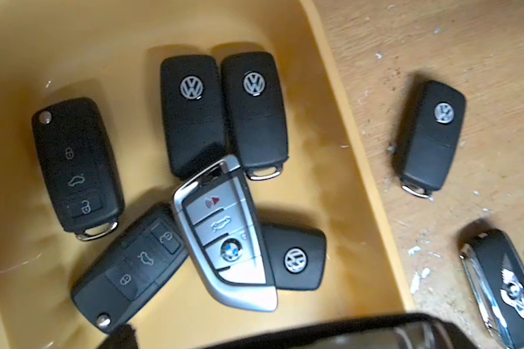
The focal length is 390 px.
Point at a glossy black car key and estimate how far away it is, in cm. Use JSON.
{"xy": [190, 94], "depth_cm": 21.5}
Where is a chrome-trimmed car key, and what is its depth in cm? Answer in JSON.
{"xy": [213, 206], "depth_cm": 20.3}
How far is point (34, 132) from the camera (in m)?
0.203
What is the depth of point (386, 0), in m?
0.268
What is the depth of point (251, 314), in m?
0.230
